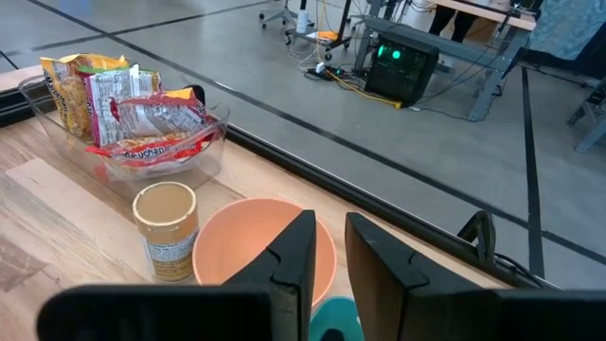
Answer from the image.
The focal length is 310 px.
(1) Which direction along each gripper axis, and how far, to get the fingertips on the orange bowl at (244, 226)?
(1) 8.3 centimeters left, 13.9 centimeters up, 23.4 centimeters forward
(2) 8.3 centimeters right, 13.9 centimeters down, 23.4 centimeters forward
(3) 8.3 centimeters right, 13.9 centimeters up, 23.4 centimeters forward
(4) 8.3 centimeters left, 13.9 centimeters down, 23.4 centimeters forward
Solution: 4
